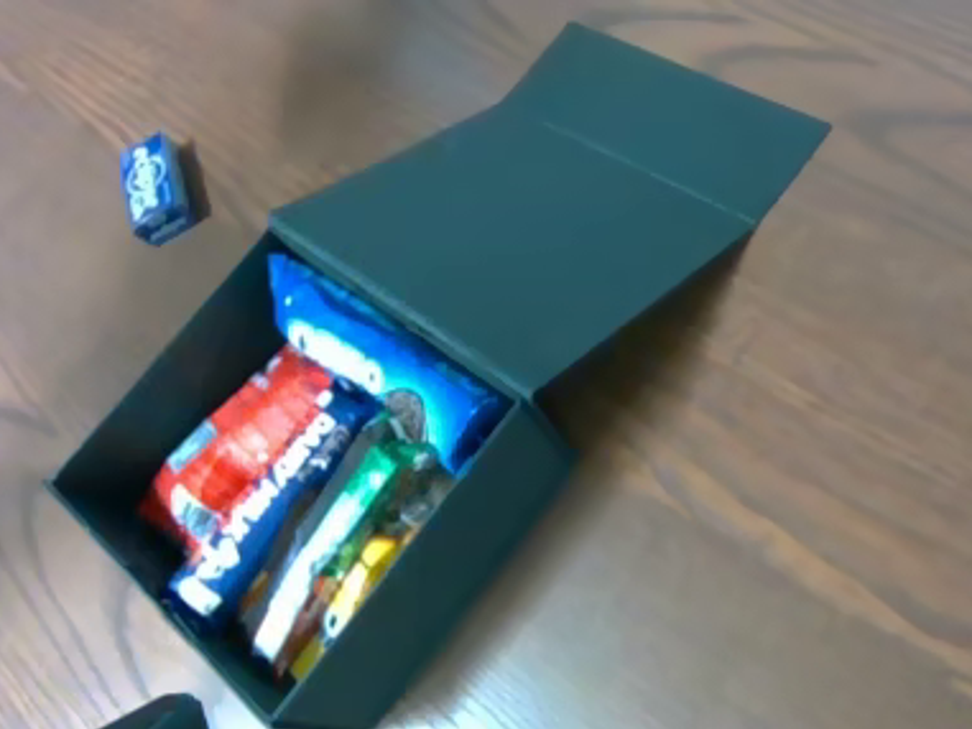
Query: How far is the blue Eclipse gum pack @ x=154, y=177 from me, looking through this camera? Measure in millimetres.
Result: 570
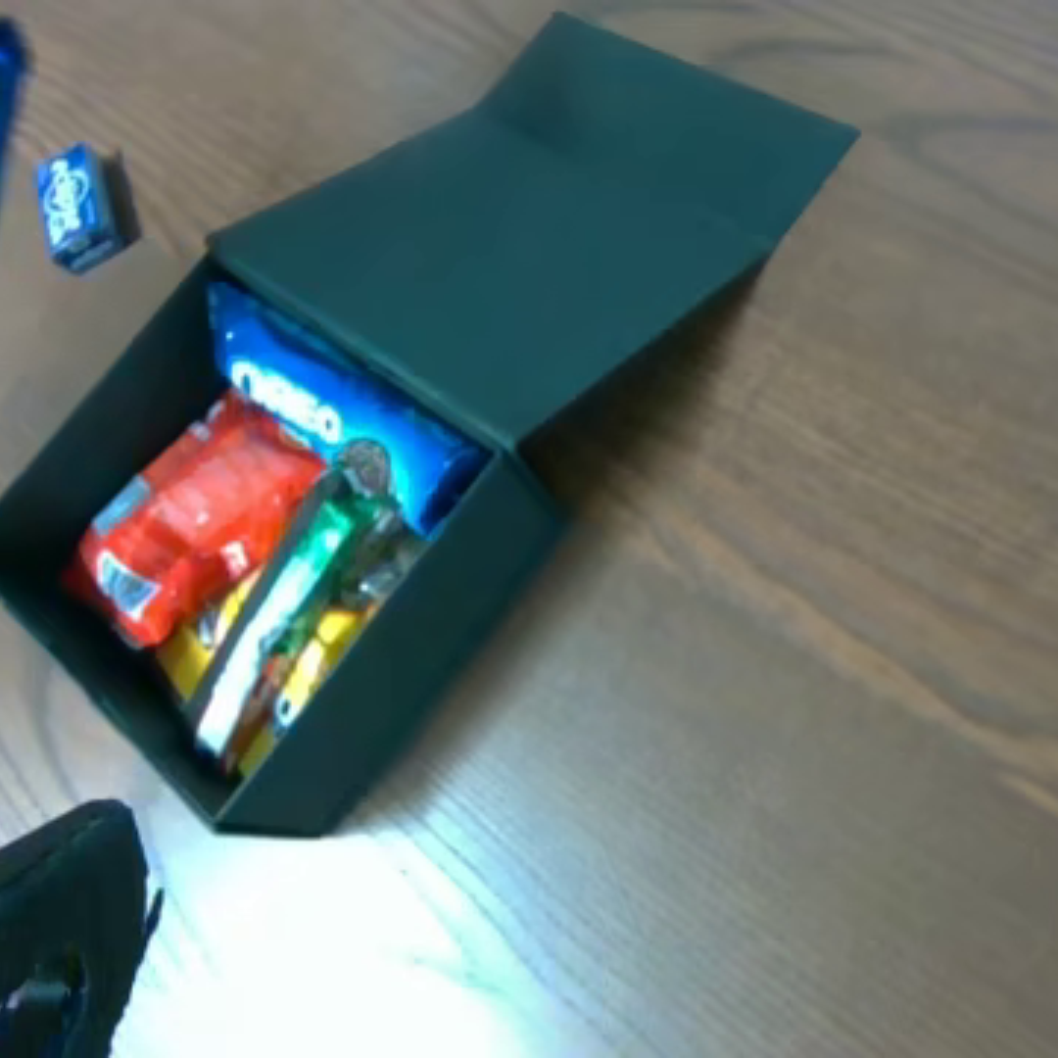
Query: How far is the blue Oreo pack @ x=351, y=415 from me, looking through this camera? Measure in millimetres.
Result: 399
